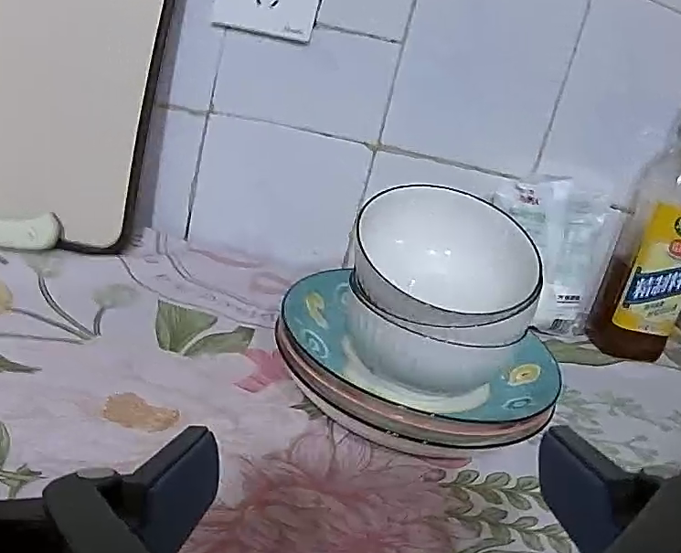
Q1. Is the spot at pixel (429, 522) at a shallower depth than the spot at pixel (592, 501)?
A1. No

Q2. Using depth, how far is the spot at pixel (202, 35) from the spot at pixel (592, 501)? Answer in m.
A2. 0.533 meters

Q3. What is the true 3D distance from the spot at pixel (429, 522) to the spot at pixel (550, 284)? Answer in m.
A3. 0.314 meters

